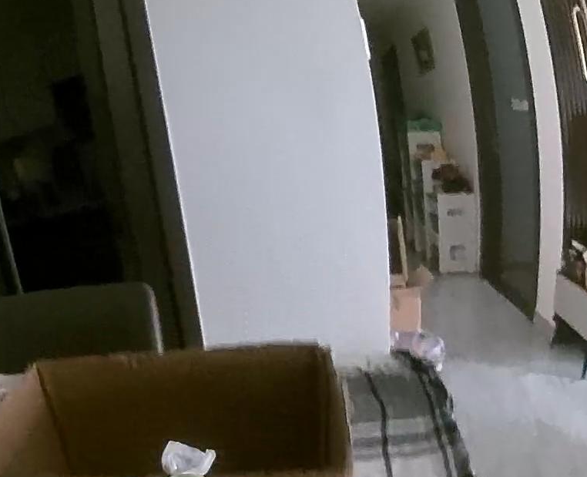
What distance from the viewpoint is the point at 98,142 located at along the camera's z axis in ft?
5.05

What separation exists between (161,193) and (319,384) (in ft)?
3.71

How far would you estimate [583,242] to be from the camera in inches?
83.95

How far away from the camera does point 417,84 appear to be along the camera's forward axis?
432.2 cm

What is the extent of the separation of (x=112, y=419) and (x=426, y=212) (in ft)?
11.61

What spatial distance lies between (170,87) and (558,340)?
2.13m

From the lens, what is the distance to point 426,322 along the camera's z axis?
8.583ft

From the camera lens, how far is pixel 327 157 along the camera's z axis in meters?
1.36

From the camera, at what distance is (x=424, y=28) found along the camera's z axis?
12.497ft

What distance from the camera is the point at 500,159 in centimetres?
312.1

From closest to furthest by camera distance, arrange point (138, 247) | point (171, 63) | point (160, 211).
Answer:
point (171, 63), point (160, 211), point (138, 247)

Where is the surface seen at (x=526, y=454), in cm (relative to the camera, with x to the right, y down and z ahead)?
(87.1, 67.7, 142.6)

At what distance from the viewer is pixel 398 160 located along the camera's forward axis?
402.2 centimetres

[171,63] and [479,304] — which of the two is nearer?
[171,63]

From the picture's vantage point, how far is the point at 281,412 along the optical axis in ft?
1.13

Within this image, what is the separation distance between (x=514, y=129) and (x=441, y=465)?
9.504 ft

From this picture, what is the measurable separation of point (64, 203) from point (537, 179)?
7.843 feet

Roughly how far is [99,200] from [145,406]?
1380mm

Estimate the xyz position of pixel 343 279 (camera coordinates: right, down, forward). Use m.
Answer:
(0.150, 0.118, 1.433)

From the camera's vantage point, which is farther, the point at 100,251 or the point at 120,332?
the point at 100,251

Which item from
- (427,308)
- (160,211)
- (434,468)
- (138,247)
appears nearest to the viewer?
(434,468)

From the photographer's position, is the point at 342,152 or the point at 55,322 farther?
the point at 342,152

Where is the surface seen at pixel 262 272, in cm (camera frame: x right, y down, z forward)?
(-9.3, 10.2, 141.9)
